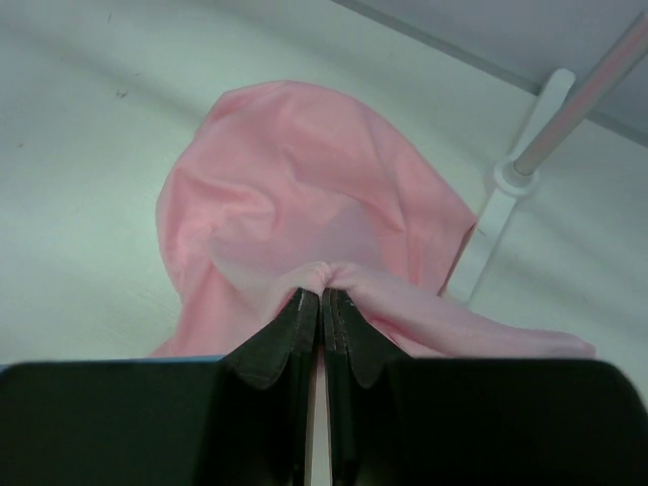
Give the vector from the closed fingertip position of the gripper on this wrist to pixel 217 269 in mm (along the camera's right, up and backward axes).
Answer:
(-118, -12, -307)

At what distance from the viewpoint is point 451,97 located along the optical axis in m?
0.542

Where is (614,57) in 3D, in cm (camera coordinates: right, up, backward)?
(22.5, 14.1, -30.2)

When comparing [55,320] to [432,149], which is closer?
[55,320]

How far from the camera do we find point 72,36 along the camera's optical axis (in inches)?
21.50

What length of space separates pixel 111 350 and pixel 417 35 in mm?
576

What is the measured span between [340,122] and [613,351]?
0.422 m

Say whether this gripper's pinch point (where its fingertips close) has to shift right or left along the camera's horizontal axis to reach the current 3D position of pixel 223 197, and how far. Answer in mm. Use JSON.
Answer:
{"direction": "left", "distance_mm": 113}

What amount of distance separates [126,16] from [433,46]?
0.441 metres

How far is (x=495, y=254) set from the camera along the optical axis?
0.477m

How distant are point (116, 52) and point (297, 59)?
24.7cm

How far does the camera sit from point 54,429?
3.0 cm

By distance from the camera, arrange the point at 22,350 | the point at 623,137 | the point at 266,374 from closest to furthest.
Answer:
the point at 266,374 → the point at 22,350 → the point at 623,137

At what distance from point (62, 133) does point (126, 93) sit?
0.309 ft

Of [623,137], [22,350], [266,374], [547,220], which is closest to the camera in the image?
[266,374]

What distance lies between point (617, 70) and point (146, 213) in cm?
48.1

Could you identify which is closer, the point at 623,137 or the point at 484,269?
the point at 484,269

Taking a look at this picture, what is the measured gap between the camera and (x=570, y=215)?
496 millimetres

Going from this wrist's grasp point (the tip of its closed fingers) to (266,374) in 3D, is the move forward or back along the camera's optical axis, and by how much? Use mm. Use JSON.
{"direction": "back", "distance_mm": 80}

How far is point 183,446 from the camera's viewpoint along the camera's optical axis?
0.034 metres

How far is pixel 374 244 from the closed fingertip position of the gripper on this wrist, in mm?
326

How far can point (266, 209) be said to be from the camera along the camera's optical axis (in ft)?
1.525

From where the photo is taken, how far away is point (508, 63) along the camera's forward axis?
0.563 meters

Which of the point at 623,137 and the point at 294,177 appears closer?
the point at 294,177

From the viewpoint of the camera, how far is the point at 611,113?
0.551 m

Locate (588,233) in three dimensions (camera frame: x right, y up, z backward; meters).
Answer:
(0.333, 0.010, -0.490)

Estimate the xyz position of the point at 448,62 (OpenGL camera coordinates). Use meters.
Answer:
(0.180, 0.253, -0.559)
